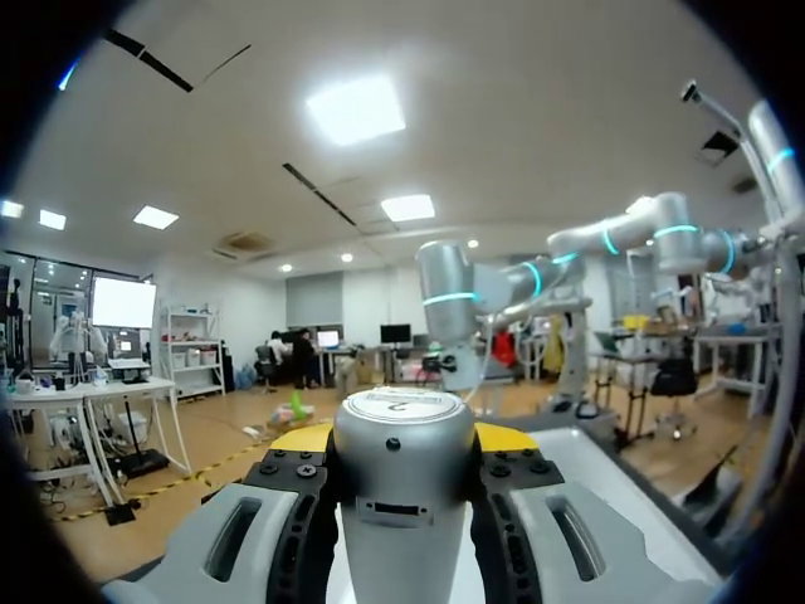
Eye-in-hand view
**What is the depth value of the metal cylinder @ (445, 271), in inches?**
19.2 inches

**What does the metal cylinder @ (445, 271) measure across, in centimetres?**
9.4 centimetres

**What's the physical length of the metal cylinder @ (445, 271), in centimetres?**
18.9 centimetres

